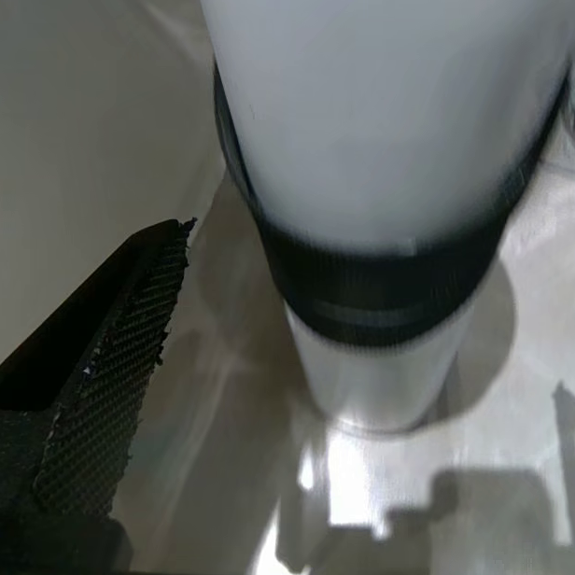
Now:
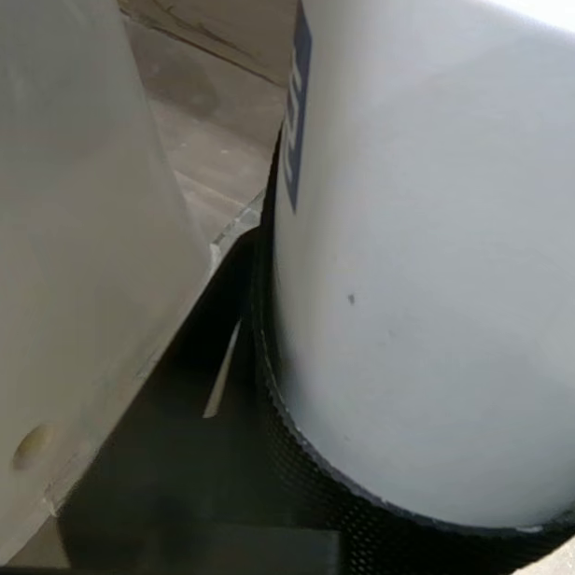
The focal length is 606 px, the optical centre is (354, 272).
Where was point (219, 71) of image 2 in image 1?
out of view
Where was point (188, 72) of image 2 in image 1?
out of view
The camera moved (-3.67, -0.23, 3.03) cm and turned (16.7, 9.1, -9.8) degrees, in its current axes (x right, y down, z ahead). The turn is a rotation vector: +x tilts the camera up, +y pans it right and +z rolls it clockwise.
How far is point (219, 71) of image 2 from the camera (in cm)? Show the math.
Match in image 1: out of view, so can't triangulate
Depth ≈ 43.0 cm
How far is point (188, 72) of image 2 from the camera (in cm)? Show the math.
Match in image 1: out of view, so can't triangulate
Depth ≈ 42.2 cm
